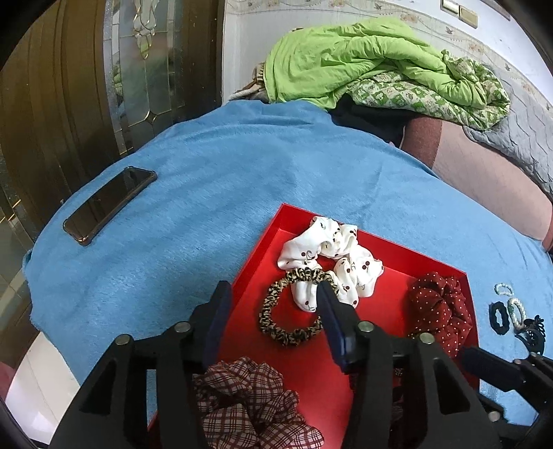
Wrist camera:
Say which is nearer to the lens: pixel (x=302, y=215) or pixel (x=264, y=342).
pixel (x=264, y=342)
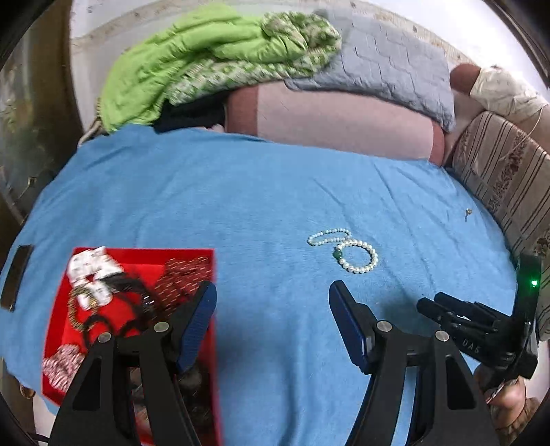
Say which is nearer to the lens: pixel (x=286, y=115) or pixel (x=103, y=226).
pixel (x=103, y=226)
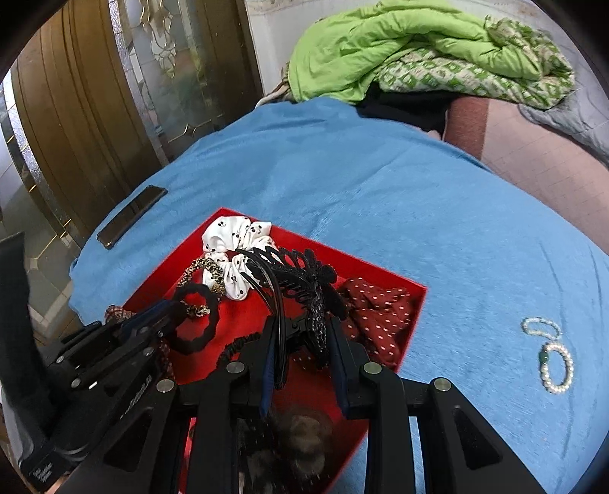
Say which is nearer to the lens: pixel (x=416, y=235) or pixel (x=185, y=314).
pixel (x=185, y=314)
